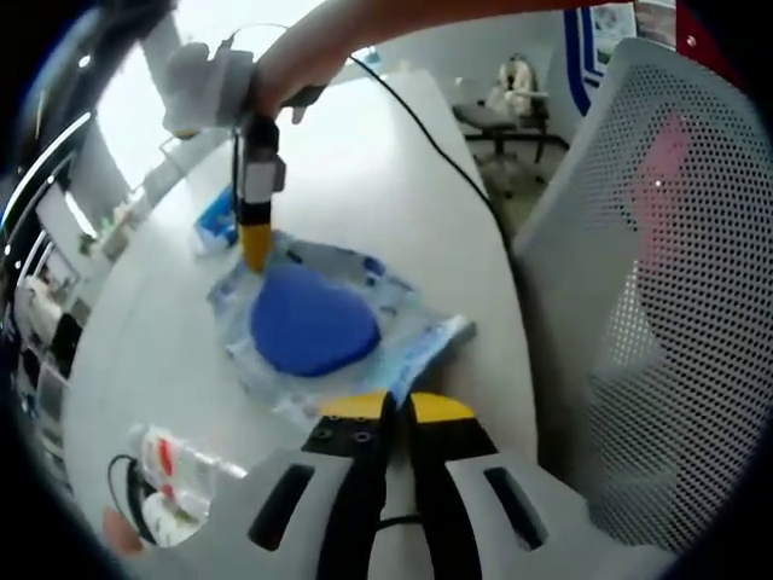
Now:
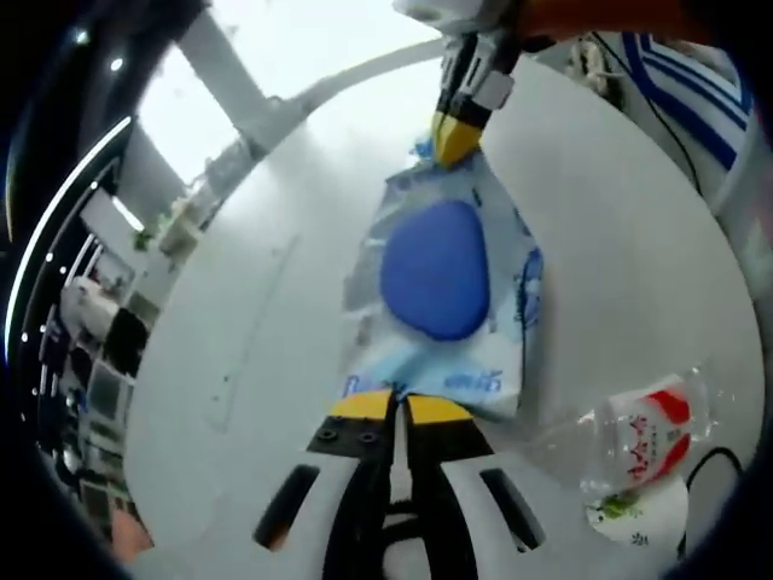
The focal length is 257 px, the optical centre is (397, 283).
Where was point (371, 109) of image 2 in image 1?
hidden
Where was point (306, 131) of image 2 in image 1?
[213, 157]
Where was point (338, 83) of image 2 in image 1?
hidden
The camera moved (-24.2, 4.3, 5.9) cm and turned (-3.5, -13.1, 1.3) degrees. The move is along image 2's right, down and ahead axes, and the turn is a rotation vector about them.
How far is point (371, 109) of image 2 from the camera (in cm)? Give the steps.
In image 1: hidden, so can't triangulate
Estimated depth ≈ 67.3 cm
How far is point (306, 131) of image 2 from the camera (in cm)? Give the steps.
In image 1: (213, 157)
Lens distortion: too large to triangulate
Estimated depth ≈ 88.9 cm
